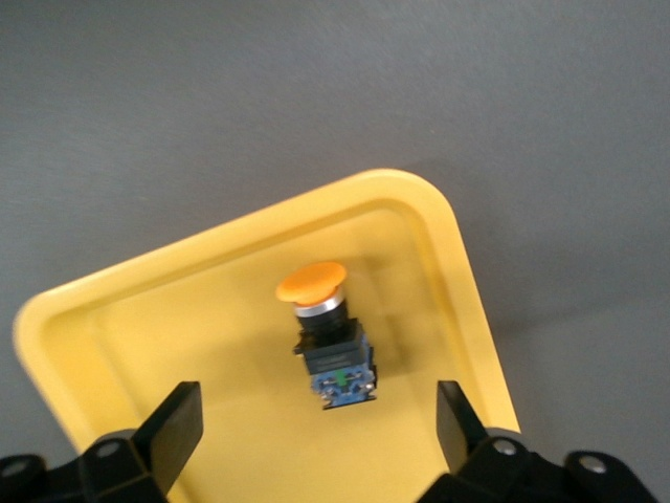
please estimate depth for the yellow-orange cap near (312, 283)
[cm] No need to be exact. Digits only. 22
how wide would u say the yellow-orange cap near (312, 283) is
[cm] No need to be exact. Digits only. 4
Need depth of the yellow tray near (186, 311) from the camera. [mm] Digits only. 256
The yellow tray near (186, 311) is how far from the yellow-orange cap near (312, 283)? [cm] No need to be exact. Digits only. 9
